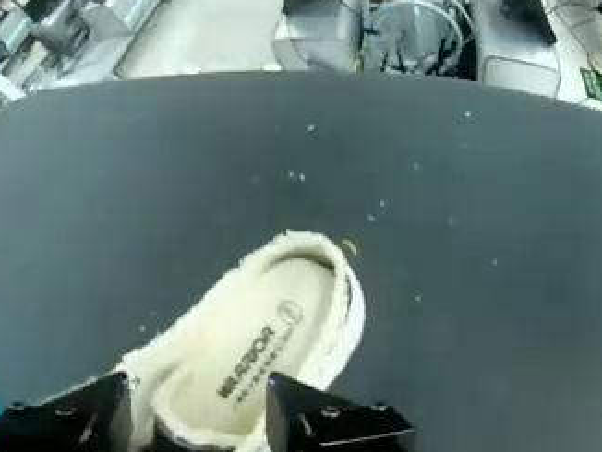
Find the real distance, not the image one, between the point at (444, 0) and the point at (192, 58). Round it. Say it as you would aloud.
Forty-three inches
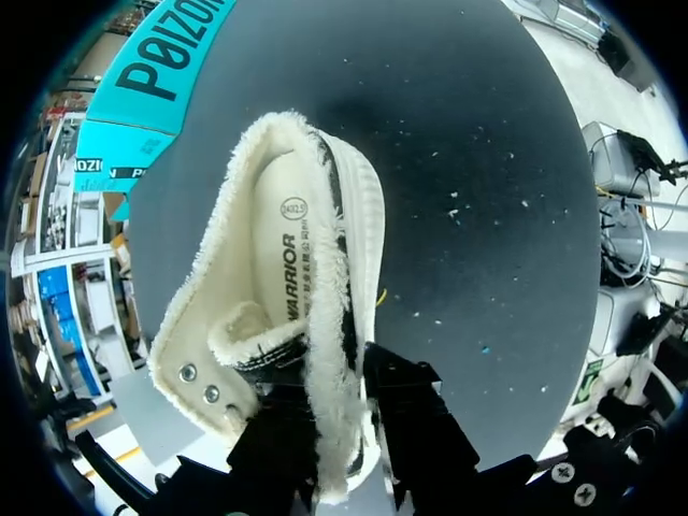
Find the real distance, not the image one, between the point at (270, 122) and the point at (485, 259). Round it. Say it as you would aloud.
Five inches
